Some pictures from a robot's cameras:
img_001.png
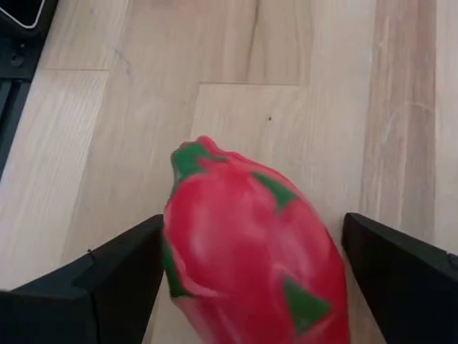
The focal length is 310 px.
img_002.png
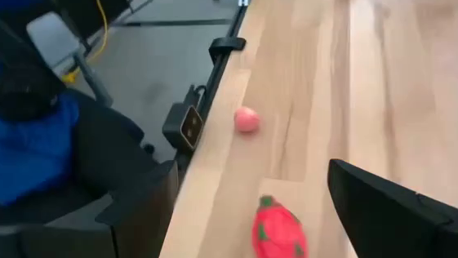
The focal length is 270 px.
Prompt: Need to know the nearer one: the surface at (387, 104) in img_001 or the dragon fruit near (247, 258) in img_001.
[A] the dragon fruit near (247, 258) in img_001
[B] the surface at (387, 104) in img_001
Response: A

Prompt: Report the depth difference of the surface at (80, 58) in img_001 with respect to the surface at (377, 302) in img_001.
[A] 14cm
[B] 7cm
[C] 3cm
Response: B

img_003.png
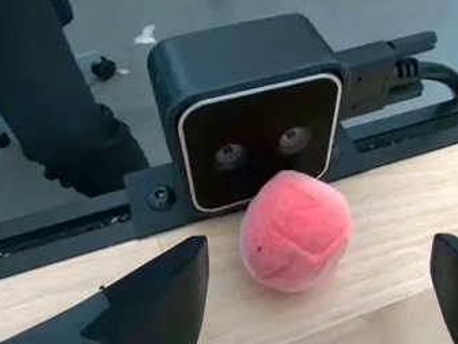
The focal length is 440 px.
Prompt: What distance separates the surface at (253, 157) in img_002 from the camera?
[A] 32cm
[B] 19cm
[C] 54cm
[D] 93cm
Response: A

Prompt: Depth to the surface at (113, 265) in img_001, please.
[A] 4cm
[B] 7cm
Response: B

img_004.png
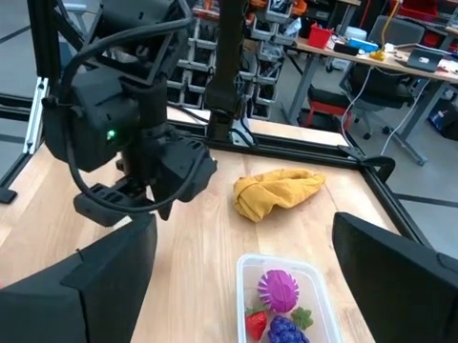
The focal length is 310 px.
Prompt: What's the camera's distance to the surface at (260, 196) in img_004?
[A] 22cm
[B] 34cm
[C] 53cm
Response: C

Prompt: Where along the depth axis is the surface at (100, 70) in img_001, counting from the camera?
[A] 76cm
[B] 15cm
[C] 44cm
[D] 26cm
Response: B

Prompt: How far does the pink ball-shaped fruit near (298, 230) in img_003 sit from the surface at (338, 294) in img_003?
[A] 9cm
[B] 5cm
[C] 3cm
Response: C

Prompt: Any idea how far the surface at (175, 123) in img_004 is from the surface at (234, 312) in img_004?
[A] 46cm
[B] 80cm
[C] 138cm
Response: A

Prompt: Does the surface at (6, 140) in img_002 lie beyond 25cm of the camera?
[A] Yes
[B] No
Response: A

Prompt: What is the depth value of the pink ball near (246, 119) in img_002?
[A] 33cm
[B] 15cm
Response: A

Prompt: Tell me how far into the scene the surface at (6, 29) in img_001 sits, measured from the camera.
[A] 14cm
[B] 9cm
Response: A

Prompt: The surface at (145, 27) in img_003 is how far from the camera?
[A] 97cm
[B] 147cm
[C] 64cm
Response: B

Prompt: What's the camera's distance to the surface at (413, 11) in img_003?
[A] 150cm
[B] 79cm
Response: A

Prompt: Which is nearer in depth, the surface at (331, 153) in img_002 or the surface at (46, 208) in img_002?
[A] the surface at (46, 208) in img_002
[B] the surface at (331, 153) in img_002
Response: B

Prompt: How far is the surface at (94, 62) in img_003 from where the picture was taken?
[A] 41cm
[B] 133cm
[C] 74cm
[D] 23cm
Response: B

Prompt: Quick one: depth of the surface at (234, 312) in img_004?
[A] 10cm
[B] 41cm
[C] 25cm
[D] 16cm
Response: B

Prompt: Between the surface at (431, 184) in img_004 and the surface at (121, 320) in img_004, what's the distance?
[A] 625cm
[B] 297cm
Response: B

